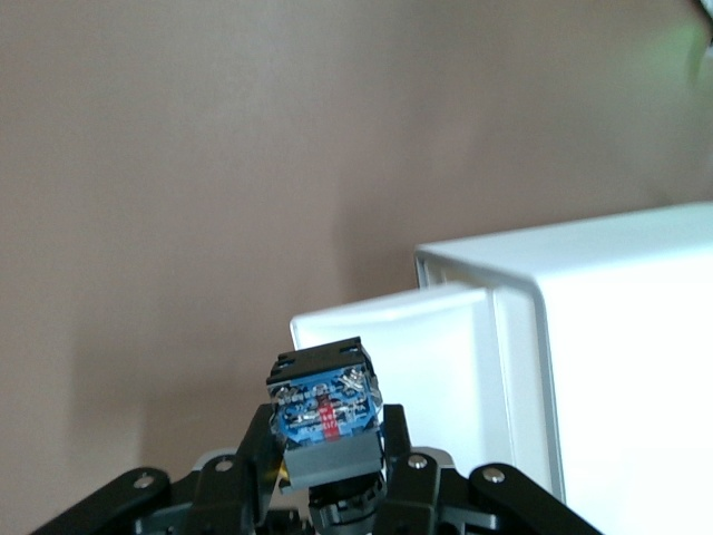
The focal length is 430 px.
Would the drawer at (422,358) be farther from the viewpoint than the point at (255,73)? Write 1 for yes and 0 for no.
0
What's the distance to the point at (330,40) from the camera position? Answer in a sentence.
Seen from the camera, the point at (330,40) lies at a depth of 0.47m.
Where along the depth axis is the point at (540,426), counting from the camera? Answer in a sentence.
Looking through the camera, the point at (540,426) is about 0.30m away.
